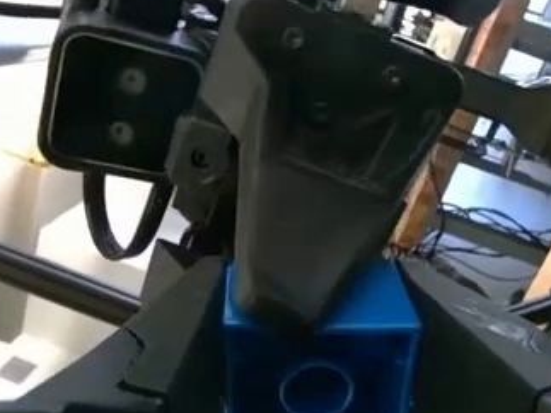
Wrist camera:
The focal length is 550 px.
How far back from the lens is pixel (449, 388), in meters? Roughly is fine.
0.08 meters
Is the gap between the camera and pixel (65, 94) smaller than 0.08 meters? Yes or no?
no
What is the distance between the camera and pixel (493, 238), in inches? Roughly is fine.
58 inches
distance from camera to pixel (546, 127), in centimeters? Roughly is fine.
51 centimeters
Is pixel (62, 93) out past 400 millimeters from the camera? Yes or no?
no
